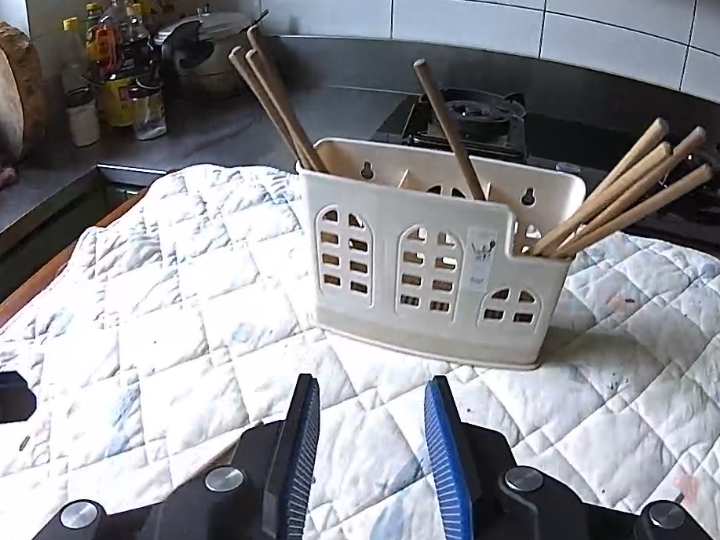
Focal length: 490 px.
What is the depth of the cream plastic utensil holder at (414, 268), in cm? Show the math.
Physical span: about 18.1 cm
Edges: (309, 233), (565, 275)
Span in the image = sqrt((565 - 309)^2 + (275 - 233)^2) = 259 px
Distance = focal length * physical span / span in the image = 490 * 18.1 / 259 = 34.2 cm
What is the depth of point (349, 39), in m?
0.99
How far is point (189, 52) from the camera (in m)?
0.82
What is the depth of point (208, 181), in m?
0.61
